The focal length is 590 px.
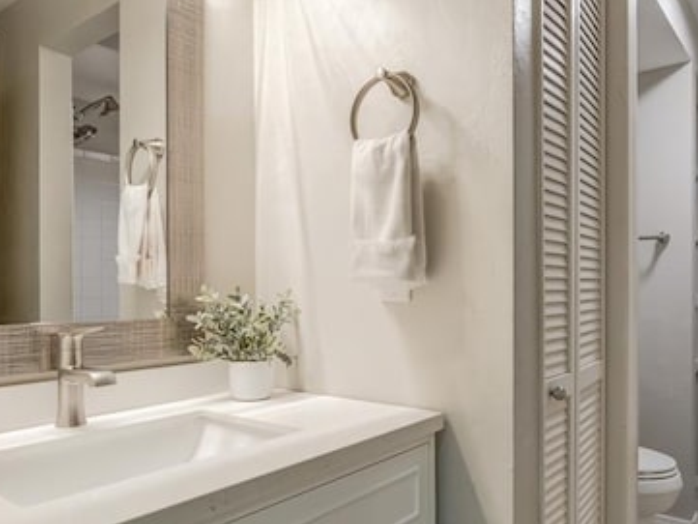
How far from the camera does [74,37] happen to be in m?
1.37

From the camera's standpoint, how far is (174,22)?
1534 millimetres

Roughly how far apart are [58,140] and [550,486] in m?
1.33

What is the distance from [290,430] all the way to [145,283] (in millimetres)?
554

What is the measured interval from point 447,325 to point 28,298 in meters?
0.86

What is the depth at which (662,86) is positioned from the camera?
8.78 feet

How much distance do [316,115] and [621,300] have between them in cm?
102

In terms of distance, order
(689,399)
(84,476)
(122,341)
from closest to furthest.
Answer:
(84,476) < (122,341) < (689,399)

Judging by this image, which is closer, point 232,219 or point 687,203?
point 232,219

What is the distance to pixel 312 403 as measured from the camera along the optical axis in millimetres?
1389

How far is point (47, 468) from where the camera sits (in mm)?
1093

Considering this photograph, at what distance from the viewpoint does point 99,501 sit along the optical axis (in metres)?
0.77

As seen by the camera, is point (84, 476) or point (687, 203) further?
point (687, 203)

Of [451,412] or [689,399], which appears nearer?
[451,412]

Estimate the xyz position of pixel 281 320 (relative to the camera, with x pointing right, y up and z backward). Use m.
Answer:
(-0.17, -0.15, -1.51)

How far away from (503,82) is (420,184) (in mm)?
268

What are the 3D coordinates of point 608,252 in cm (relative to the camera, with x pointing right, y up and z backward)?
(78, 3, -168)

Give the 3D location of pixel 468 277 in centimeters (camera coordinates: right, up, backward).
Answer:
(26, -3, -121)

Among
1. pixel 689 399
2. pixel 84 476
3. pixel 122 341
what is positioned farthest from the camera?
pixel 689 399

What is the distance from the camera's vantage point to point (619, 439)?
165 cm

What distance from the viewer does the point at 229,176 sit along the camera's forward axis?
163 centimetres

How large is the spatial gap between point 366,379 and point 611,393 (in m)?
0.80

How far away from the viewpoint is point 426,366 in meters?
1.27
